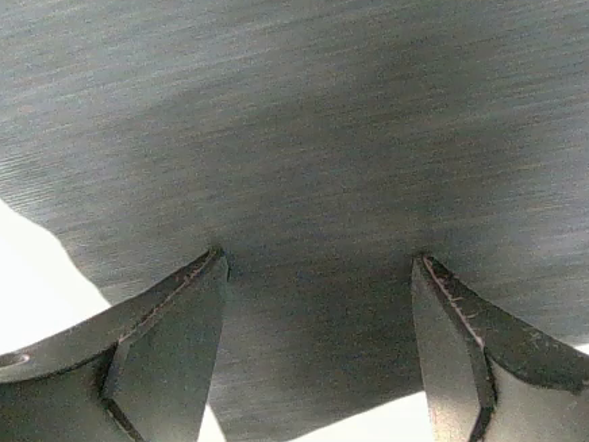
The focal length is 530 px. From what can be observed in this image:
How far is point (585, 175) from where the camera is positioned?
119 mm

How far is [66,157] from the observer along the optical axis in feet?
0.441

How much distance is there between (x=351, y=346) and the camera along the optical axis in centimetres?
16.3

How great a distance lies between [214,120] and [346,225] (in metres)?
0.042

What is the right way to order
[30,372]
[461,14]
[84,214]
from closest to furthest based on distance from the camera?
1. [30,372]
2. [461,14]
3. [84,214]

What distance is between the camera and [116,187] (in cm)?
13.7

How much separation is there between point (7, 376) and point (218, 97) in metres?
0.072

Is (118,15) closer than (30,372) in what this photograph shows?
No

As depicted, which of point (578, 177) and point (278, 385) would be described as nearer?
point (578, 177)

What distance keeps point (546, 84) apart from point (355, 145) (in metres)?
0.043

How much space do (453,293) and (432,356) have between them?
1.5 centimetres

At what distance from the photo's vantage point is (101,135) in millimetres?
129

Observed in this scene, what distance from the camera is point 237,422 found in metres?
0.194

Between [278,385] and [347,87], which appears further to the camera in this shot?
[278,385]

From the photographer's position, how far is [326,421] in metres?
0.194

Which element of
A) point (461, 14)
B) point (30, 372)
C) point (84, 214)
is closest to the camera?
point (30, 372)

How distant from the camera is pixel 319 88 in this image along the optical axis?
0.114 metres

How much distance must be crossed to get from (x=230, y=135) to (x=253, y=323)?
0.064 m

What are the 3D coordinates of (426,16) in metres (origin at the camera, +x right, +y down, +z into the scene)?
(0.026, -0.040, 0.101)

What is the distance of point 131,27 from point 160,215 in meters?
0.049

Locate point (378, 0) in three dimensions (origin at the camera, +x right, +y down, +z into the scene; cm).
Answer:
(1.6, -4.3, 10.0)

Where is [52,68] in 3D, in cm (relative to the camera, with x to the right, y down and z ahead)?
(-5.3, -3.4, 12.0)

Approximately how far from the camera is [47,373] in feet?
0.224
